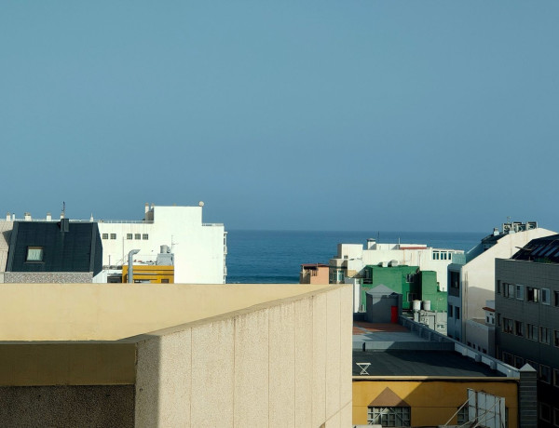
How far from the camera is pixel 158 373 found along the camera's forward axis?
733 cm

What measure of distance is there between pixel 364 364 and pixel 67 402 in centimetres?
2696

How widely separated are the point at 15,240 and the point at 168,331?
48722 mm

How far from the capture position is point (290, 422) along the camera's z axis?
1084 centimetres

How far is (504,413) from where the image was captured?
2723 centimetres

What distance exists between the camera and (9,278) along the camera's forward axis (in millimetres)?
45781

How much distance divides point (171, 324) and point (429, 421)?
18803mm

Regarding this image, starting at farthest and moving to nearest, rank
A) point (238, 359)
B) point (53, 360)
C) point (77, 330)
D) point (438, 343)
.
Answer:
point (438, 343) → point (77, 330) → point (238, 359) → point (53, 360)

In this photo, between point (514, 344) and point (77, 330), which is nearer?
point (77, 330)

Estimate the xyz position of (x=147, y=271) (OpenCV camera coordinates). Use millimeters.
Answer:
(-10117, 4397, 59750)

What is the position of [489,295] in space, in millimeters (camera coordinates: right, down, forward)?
(16604, 6443, 61531)

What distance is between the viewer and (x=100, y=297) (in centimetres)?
1354

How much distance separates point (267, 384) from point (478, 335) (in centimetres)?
4768

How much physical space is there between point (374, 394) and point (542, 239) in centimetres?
2684

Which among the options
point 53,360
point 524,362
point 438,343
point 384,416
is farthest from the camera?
point 524,362

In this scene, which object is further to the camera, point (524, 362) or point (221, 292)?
point (524, 362)

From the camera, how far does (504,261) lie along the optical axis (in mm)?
51094

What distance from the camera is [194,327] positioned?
8.17 m

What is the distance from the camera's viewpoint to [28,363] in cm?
660

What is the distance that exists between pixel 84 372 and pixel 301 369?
509 cm

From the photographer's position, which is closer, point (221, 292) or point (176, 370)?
point (176, 370)

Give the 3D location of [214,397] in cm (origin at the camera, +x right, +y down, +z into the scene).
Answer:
(-72, 205, 866)

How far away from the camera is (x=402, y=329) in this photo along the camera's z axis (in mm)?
46750
